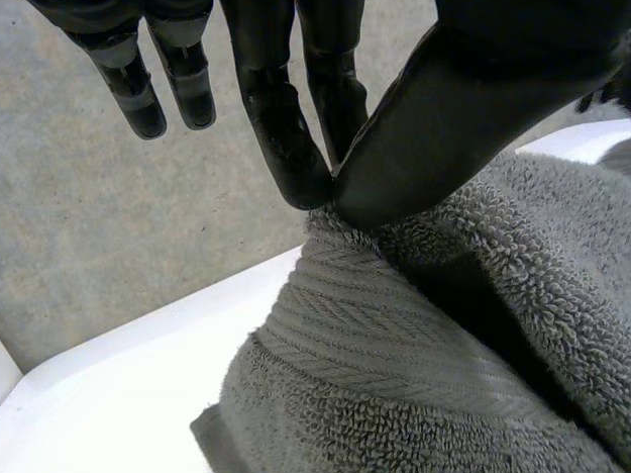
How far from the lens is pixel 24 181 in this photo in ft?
2.00

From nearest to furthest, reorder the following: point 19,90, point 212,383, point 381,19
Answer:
1. point 212,383
2. point 19,90
3. point 381,19

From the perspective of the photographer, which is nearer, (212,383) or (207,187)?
(212,383)

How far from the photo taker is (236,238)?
0.73 m

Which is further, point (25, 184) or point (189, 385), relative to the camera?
point (25, 184)

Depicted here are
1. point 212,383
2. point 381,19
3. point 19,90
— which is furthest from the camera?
point 381,19

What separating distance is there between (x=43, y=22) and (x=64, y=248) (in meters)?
0.34

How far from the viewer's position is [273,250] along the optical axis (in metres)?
0.75

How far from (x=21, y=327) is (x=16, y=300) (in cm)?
4.7

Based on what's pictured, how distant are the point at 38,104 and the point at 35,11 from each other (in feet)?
0.43

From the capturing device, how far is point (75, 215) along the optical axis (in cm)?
64.0

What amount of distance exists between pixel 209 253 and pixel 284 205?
0.16 metres

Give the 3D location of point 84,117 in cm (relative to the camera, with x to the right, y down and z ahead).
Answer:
(-36.4, -18.7, 62.3)

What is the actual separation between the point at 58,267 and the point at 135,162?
0.21 m

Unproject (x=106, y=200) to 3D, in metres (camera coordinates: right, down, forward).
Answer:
(-0.344, -0.059, 0.651)

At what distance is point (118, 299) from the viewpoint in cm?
68.0

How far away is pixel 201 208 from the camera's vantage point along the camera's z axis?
70.0cm

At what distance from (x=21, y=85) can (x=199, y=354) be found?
486mm

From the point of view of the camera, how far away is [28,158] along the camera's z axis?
1.994ft

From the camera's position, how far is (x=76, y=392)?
50.0cm

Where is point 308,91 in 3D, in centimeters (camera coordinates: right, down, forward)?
(-1.3, -26.4, 72.4)

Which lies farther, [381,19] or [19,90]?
[381,19]

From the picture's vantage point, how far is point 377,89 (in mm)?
768
